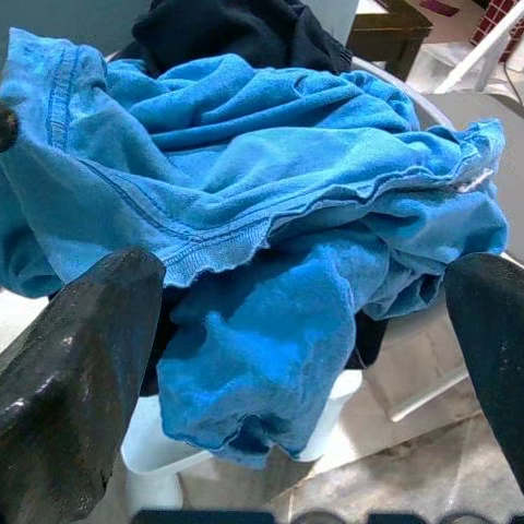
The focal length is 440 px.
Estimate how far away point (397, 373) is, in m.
0.892
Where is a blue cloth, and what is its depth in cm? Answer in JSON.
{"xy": [294, 199], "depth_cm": 16.3}
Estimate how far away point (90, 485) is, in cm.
6.9
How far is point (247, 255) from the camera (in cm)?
15.9
